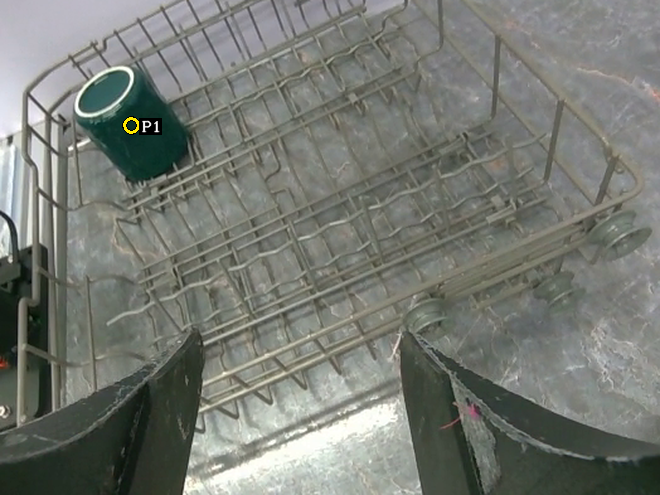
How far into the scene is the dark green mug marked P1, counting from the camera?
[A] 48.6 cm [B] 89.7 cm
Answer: A
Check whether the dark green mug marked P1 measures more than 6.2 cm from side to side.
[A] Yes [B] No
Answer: A
